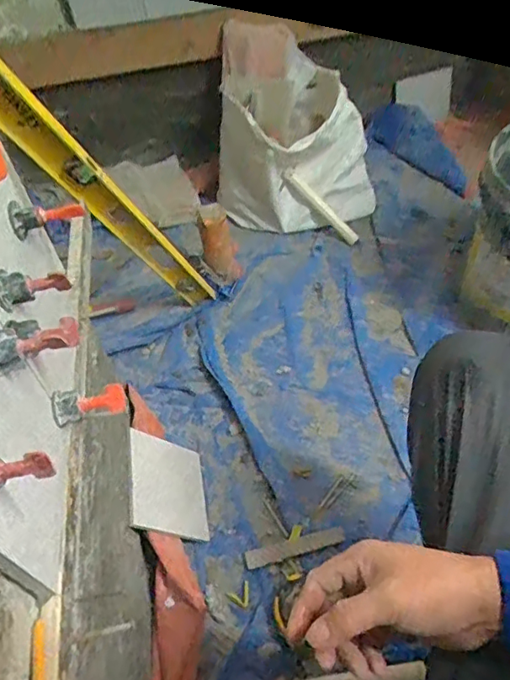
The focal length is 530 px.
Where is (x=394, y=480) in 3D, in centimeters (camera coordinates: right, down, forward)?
(22.5, 22.8, 86.0)

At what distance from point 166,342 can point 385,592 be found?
748mm

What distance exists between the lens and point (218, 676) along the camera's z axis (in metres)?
0.67

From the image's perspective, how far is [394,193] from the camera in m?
1.45

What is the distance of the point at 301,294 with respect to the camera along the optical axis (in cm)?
112.9

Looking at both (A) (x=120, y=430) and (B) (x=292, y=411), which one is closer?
(A) (x=120, y=430)

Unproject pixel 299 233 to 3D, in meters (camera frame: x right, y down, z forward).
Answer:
(0.101, -0.242, 1.209)

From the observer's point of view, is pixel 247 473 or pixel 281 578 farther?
pixel 247 473

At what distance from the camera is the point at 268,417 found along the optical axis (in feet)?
3.07

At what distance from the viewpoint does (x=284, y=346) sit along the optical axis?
3.412 ft

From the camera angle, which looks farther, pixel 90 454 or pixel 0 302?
pixel 90 454

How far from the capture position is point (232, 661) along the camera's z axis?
2.253 feet

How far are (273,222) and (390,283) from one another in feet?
1.03

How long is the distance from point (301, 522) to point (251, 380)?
28.5 cm

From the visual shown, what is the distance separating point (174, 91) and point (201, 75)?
0.07m

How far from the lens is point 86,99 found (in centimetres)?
124.7

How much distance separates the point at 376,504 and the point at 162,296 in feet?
1.91

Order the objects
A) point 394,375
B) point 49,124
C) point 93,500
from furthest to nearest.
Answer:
point 394,375 → point 49,124 → point 93,500

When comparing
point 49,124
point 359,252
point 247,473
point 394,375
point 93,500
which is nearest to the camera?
point 93,500

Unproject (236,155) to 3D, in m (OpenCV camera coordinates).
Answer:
(-0.040, -0.412, 1.184)

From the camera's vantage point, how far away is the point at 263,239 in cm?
122.0

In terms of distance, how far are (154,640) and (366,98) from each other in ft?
4.75

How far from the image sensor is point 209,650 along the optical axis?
69.1 centimetres
